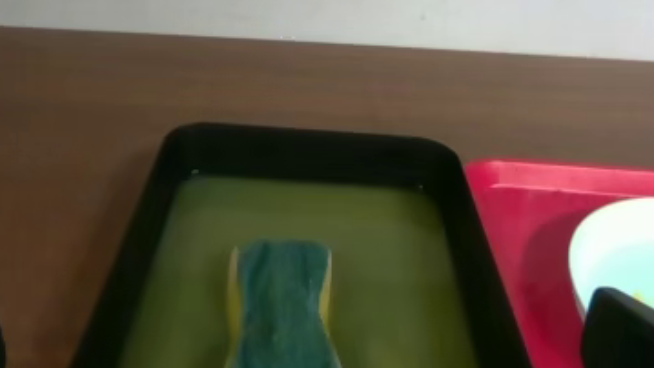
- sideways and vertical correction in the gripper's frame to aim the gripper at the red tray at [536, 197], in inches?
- Go 6.6in right and 6.2in down.
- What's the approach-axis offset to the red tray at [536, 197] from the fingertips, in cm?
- Estimated 27.1cm.
